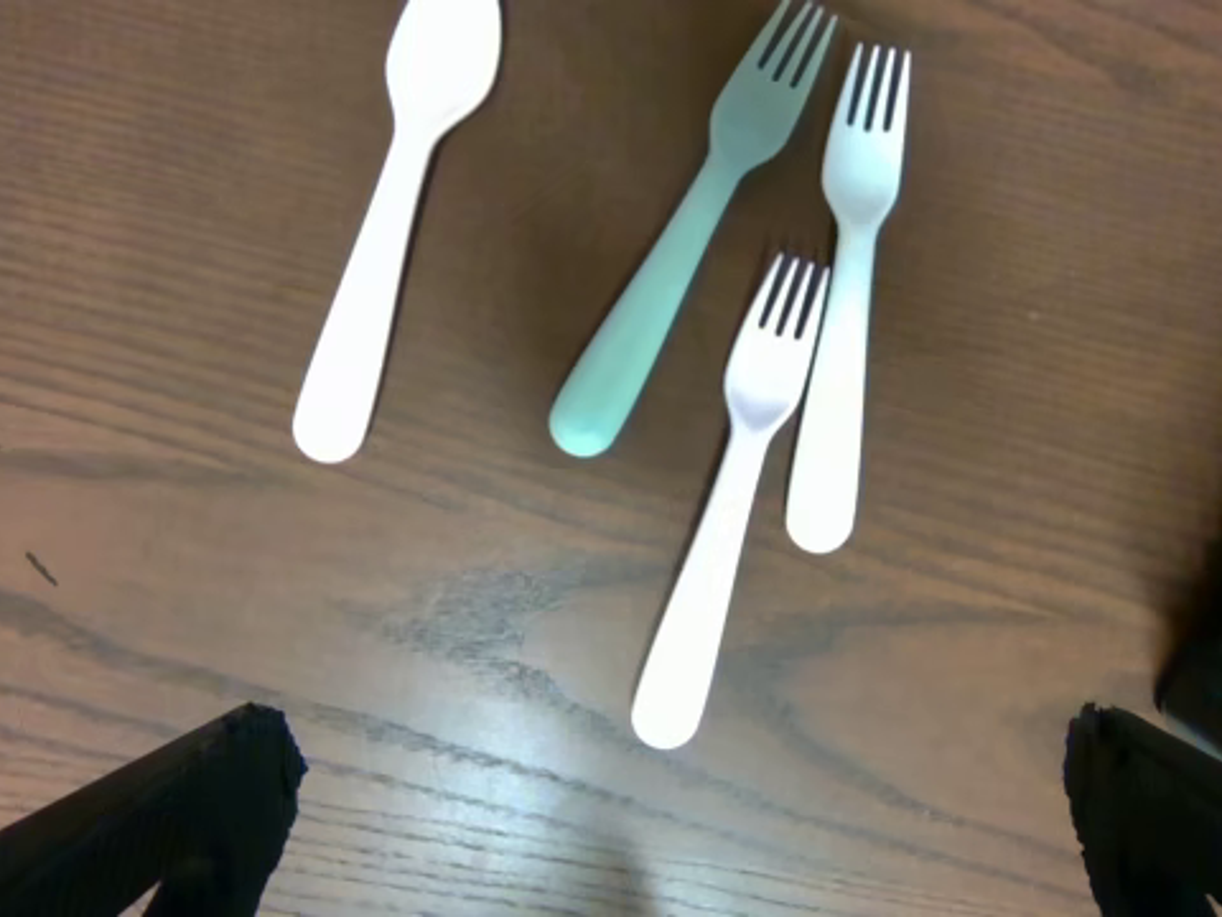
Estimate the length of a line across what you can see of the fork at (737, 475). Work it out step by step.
True span ≈ 16.3 cm
Endpoints: (660, 746), (799, 261)
Span in pixels = √((799 - 660)² + (746 - 261)²) = 505 px
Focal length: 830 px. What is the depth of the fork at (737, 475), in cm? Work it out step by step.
Depth = focal length · true span / span in pixels = 830 · 16.3 / 505 = 26.8 cm
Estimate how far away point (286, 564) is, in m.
0.261
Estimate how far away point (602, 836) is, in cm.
26.8
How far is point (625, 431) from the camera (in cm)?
26.8
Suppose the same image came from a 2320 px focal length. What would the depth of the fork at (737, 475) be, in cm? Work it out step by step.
Depth = focal length · true span / span in pixels = 2320 · 16.3 / 505 = 74.9 cm
